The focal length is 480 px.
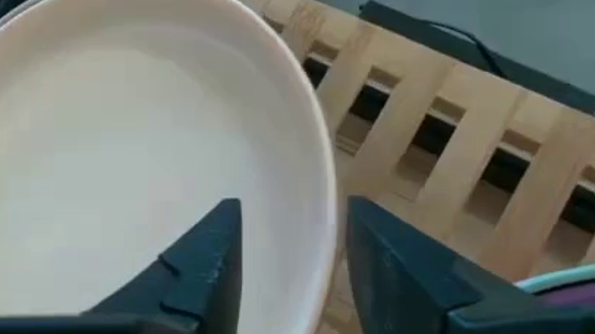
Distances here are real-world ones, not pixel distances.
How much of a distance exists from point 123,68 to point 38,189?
0.200 feet

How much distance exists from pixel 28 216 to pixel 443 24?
4.063 ft

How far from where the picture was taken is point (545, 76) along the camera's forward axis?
114.4 centimetres

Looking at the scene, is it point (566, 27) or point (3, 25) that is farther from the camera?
point (566, 27)

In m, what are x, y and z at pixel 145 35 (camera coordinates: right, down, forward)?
(-0.060, -0.052, 0.181)

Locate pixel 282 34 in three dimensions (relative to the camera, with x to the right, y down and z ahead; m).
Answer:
(-0.007, -0.056, 0.199)

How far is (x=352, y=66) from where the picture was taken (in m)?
0.19

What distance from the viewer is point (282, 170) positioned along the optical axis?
155 millimetres

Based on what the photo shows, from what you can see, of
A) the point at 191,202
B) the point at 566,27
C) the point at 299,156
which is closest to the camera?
the point at 299,156

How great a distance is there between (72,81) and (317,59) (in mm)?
103

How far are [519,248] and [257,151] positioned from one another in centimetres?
9.4

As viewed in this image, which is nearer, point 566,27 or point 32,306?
point 32,306

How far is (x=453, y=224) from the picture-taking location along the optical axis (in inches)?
6.90

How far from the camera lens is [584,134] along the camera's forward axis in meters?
0.17

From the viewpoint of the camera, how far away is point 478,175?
17.5 centimetres

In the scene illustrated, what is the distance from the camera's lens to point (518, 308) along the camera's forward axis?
0.07m

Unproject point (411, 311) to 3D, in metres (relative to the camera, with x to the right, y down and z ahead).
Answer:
(0.017, 0.022, 0.075)

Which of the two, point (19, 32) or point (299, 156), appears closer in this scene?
point (299, 156)

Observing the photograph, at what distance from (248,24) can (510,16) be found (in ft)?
4.08

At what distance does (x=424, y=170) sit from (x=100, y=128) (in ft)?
0.42

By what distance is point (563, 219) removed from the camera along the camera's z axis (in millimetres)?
173

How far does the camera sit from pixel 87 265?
0.17 meters

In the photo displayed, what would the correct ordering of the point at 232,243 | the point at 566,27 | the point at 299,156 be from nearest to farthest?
the point at 232,243 → the point at 299,156 → the point at 566,27
